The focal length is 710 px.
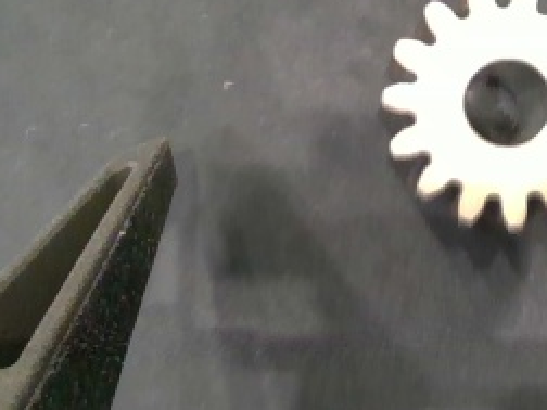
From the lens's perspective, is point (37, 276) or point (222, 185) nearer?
point (37, 276)

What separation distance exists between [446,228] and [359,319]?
0.03 m

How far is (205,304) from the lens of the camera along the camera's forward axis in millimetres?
147

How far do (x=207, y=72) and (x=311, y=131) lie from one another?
2.4 centimetres

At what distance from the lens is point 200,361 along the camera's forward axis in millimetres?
148

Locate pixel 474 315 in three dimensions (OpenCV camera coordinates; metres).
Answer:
(0.042, 0.023, 0.142)

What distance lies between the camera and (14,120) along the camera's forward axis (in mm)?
149

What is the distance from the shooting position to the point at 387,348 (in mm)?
144

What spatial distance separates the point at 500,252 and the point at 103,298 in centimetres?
8.1

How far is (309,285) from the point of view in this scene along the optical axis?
0.14 metres

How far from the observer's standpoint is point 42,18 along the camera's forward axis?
0.482 ft

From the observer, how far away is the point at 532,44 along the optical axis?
11.2 centimetres

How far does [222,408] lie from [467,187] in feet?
0.23

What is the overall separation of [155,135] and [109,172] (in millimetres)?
29

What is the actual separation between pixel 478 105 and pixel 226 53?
0.05m

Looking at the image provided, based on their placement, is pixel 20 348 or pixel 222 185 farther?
pixel 222 185

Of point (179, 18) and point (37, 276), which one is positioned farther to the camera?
point (179, 18)

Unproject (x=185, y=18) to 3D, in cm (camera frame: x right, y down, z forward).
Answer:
(-1.7, -3.7, 14.4)

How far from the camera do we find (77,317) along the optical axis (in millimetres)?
90

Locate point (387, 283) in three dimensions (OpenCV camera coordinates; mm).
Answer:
(24, 16, 143)

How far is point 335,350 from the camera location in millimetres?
145
